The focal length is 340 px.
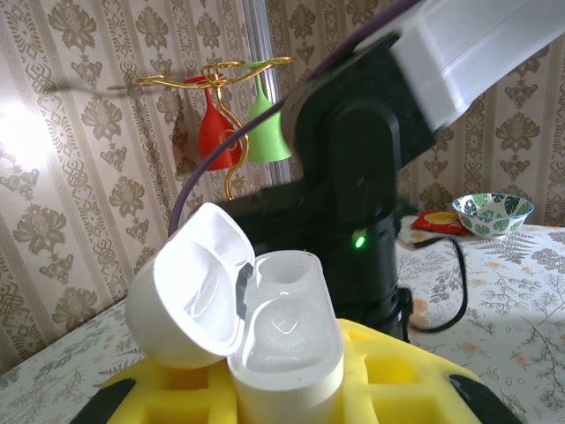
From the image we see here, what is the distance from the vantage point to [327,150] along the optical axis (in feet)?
0.53

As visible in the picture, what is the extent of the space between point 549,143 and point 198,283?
73.7 cm

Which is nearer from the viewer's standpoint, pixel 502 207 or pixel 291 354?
pixel 291 354

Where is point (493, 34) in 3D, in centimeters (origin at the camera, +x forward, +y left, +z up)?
(16.6, -10.2, 8.7)

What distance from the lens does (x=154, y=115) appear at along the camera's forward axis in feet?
2.07

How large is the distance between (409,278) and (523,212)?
9.72 inches

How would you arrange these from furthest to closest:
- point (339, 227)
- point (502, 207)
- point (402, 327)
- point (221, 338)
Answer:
point (502, 207) → point (402, 327) → point (339, 227) → point (221, 338)

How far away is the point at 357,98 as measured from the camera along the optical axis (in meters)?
0.16

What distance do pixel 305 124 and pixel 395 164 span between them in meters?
0.05

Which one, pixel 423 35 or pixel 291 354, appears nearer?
pixel 291 354

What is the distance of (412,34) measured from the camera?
6.19 inches

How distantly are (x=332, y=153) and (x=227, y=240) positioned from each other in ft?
0.27

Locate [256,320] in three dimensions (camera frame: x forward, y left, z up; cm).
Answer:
(7.1, 0.6, -2.2)

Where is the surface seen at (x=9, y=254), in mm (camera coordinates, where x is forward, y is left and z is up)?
(462, 375, -57)

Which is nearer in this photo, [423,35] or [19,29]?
[423,35]

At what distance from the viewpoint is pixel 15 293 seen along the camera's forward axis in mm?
470

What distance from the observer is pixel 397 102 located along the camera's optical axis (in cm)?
16.4

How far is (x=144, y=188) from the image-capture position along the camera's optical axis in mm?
626

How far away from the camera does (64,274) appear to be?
0.52 m

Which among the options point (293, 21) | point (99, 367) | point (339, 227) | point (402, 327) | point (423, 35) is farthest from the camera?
point (293, 21)

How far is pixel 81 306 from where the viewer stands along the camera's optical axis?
1.785 ft

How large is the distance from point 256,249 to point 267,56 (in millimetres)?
752

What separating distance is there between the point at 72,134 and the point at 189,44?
304mm
